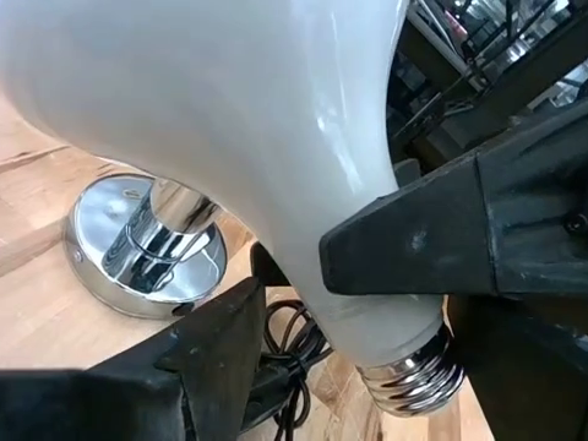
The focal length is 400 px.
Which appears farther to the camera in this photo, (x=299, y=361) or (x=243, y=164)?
(x=299, y=361)

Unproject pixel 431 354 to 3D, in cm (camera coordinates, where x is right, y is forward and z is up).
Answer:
(3.3, 9.4, -3.2)

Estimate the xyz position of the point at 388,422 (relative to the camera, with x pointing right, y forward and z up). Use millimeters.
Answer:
(74, 303, -157)

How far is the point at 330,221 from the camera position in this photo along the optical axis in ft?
0.302

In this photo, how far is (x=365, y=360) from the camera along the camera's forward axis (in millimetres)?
95

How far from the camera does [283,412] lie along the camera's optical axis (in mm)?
232

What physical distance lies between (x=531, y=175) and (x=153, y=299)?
0.647 ft

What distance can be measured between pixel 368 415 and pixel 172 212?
0.207 meters

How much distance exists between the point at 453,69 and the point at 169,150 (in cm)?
80.1

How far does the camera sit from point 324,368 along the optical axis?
0.967ft

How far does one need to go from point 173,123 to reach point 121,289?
0.482 ft

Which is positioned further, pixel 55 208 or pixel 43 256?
pixel 55 208

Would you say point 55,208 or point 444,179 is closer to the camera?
point 444,179

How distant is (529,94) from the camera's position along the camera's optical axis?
41.3 cm

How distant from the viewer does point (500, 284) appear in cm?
7.8

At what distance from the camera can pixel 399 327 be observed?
0.092 metres

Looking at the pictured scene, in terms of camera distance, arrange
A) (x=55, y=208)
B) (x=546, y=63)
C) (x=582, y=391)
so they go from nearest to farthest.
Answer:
(x=582, y=391) < (x=55, y=208) < (x=546, y=63)

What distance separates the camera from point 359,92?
0.091m

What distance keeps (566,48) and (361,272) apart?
431 mm

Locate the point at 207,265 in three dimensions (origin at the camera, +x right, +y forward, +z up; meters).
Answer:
(-0.055, 0.256, -0.029)

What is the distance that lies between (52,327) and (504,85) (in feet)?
1.505

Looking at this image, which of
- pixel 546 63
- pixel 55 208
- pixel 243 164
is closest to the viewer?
pixel 243 164

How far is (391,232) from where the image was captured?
83 millimetres
